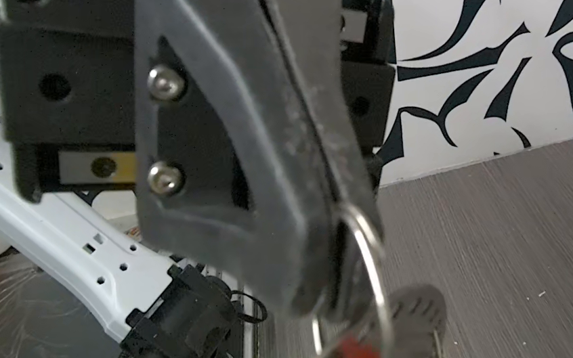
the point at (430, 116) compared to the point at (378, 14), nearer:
the point at (378, 14)
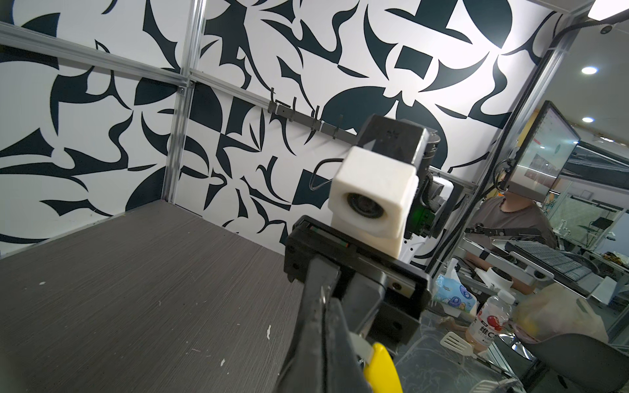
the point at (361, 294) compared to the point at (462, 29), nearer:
the point at (361, 294)
